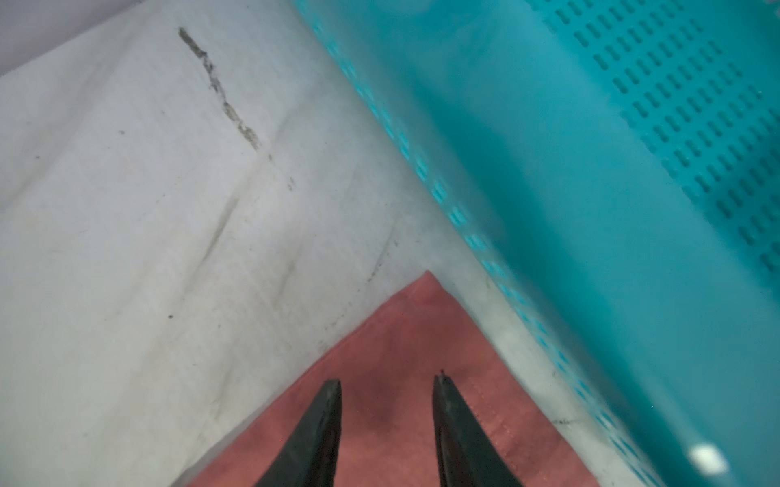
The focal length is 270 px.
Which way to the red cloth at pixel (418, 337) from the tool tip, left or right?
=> Right
